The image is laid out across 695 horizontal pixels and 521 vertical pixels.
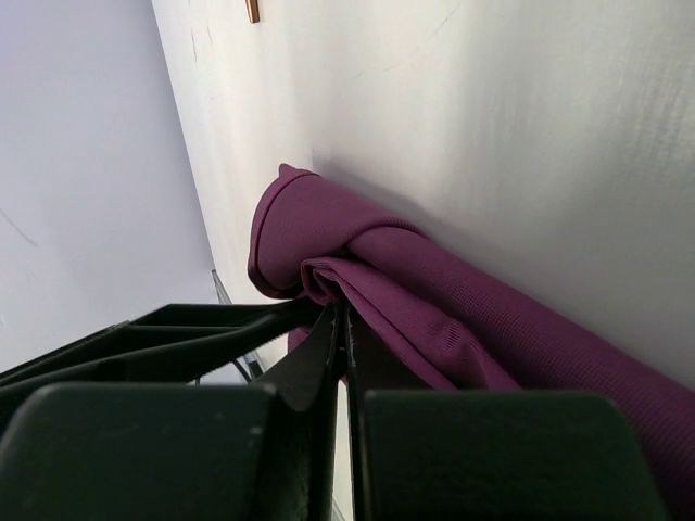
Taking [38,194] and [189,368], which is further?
[38,194]

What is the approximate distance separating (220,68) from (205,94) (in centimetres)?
7.6

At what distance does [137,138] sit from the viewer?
1.804 ft

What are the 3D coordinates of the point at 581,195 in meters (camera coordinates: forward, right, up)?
(0.078, 0.043, 0.012)

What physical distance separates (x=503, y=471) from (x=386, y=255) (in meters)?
0.095

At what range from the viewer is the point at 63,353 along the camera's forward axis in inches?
4.81

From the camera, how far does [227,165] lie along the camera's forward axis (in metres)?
0.347

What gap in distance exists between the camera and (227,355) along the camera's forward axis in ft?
0.466

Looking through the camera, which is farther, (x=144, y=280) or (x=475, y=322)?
(x=144, y=280)

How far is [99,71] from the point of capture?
0.499m

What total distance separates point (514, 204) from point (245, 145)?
0.718 ft

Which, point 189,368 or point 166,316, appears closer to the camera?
point 189,368

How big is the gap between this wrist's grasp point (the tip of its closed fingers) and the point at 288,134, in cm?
9.9

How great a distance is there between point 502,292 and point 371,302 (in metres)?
0.037

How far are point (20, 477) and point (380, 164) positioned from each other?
12.2cm

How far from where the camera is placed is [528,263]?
0.309 ft

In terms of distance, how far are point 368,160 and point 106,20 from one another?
1.652 feet

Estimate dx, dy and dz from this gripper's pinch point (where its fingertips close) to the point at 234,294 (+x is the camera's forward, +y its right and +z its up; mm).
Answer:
(394, -144, -25)

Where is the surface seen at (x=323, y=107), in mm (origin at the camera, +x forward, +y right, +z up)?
(163, -10, 59)

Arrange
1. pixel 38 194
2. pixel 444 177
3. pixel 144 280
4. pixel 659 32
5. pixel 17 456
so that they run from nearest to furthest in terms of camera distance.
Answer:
pixel 17 456 → pixel 659 32 → pixel 444 177 → pixel 38 194 → pixel 144 280

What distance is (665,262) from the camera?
6.8cm

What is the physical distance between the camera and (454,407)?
0.032 meters

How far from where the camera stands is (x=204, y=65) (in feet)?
1.054

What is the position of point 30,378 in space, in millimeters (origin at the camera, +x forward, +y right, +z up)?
(110, -83, -31)

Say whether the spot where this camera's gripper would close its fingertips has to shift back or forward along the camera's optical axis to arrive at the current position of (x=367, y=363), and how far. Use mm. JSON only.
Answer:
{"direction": "back", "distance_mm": 59}

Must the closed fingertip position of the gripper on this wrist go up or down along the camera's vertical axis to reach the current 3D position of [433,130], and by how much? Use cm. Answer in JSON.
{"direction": "up", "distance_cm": 5.2}

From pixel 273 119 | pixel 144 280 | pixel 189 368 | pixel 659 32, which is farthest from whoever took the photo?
pixel 144 280
